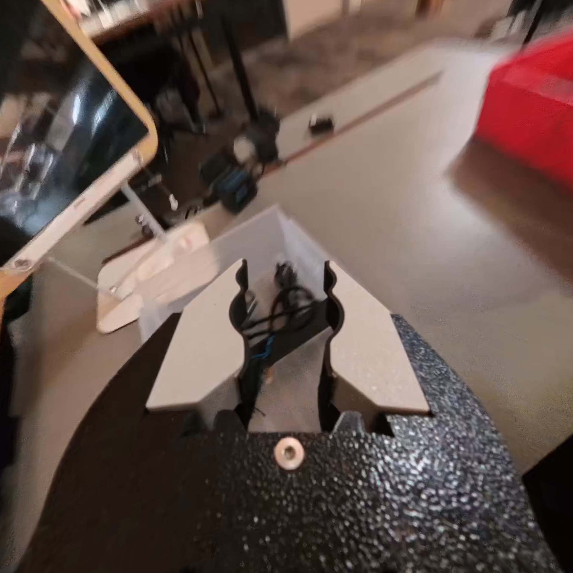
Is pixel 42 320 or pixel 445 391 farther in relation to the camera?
pixel 42 320

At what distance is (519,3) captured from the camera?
4.320 feet

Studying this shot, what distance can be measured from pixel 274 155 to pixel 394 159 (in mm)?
257

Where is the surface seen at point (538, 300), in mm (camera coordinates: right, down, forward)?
(297, 17, 282)

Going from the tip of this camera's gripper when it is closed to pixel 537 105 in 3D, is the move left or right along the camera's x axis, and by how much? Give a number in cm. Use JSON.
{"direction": "right", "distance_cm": 35.8}

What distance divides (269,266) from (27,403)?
16.45 inches

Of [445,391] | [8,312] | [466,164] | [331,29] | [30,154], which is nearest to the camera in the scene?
[445,391]

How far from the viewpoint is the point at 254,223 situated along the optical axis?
31.6cm

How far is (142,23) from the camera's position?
45.24 inches

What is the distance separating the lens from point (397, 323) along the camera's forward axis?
89 mm

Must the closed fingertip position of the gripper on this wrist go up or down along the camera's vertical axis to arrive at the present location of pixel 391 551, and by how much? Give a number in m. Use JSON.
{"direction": "down", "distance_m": 0.058}

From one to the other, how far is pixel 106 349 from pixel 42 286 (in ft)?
0.867

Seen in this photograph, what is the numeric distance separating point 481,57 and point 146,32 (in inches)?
57.87

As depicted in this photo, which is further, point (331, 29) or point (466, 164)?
point (331, 29)

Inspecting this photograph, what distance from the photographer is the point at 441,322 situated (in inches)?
11.59

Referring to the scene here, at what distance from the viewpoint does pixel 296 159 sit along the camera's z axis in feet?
1.772

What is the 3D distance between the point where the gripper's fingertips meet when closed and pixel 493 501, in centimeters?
12.6

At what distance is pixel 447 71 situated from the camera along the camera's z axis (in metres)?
0.600

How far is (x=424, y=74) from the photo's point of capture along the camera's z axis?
24.30 inches

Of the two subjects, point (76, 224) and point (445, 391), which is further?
point (76, 224)

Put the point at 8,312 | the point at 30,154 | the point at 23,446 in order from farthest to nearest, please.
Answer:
the point at 8,312 > the point at 23,446 > the point at 30,154

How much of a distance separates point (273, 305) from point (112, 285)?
1.068 ft

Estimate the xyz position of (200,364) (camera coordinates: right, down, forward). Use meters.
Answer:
(-0.026, 0.024, 0.072)

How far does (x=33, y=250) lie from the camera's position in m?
0.261

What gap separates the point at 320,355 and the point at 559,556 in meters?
0.280

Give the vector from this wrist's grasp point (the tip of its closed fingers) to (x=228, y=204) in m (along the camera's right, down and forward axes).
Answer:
(-0.113, -0.144, 0.316)

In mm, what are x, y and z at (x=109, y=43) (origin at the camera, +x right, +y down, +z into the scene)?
(-849, -1166, 1155)
